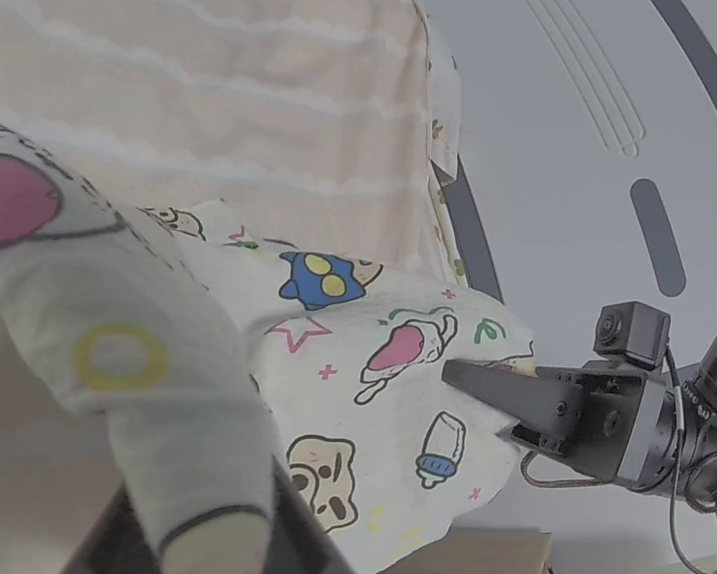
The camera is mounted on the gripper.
For this image, is the camera closer to the spot at <419, 466> or not, when compared with the spot at <501, 362>? Yes
For this image, is the camera closer to the spot at <344, 271> or not, when compared with the spot at <374, 353>? No
For this image, is the camera closer to the spot at <257, 335> or not, when compared with the spot at <443, 374>? Yes
What distance is the spot at <489, 441> from the camera at? Tell me briefly. It's 21.1 cm away.
Distance, the spot at <374, 353> to the spot at <501, 362>? Tell me briefly. Just about 8.0 cm.
So how far is the spot at <419, 466> from the spot at <344, 271>? Tell me briefly. The distance is about 9.7 cm.
